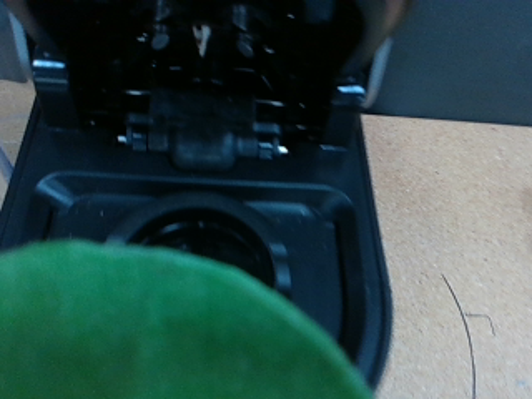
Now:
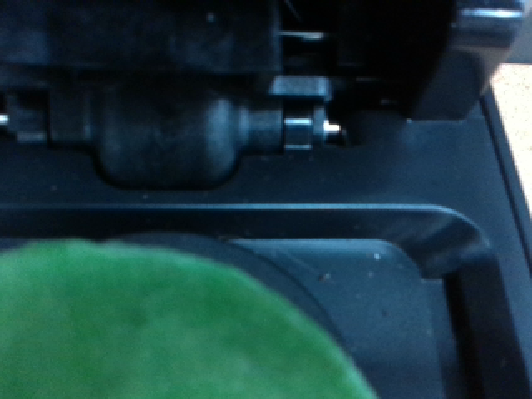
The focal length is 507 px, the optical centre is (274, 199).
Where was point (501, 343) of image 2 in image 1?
[353, 246]
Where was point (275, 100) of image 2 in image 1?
[254, 134]
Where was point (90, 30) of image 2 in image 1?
[185, 103]
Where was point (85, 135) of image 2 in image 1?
[164, 147]
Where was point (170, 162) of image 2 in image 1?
[205, 160]
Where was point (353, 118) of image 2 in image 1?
[294, 145]
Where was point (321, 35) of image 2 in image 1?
[281, 104]
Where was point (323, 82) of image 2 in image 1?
[276, 126]
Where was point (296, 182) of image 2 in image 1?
[264, 173]
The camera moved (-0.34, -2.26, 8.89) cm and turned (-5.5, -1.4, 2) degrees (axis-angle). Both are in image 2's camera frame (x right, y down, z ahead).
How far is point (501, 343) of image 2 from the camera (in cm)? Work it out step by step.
In image 1: (353, 246)
Lens distortion: small
Without the rotation = (353, 246) rotated by (5.5, 1.4, -2) degrees = (366, 194)
Parallax in y = 194 - 343 = -149 px
Pixels from centre = 194 - 199 = -5 px
Depth = (focal length * move down - pixels from centre * move ahead) / parallax = (507 * (-2.26) - (-5) * 8.89) / (-149) = (-1145.82 - (-44.45)) / (-149) = -1101.37 / (-149) = 7.4 cm
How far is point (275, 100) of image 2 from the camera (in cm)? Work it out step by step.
In image 1: (254, 134)
Lens distortion: small
Without the rotation = (254, 134) rotated by (5.5, 1.4, -2) degrees = (263, 84)
Parallax in y = 84 - 100 = -16 px
Pixels from centre = 84 - 199 = -115 px
Depth = (focal length * move down - pixels from centre * move ahead) / parallax = (507 * (-2.26) - (-115) * 8.89) / (-16) = (-1145.82 - (-1022.35)) / (-16) = -123.47 / (-16) = 7.7 cm
